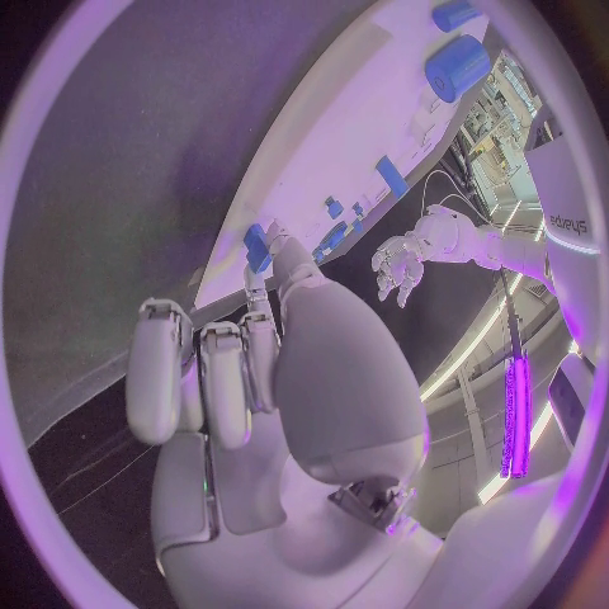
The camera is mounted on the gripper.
Checking: how far is the spot at pixel 218,169 from my camera right now in cm? Reply in plain English. -> The depth of the spot at pixel 218,169 is 6.6 cm.
Is the spot at pixel 157,227 farther from the camera than the spot at pixel 202,291, or is it the other way around? Reply in plain English. -> Of the spot at pixel 157,227 and the spot at pixel 202,291, the camera is farther from the spot at pixel 202,291.
Verify: the spot at pixel 185,212 has smaller depth from the camera than the spot at pixel 420,338. Return a boolean. -> true
quick check: the spot at pixel 225,275 or the spot at pixel 207,206 closer to cam? Reply in plain English. -> Of the two, the spot at pixel 225,275 and the spot at pixel 207,206, the one nearest the camera is the spot at pixel 207,206.
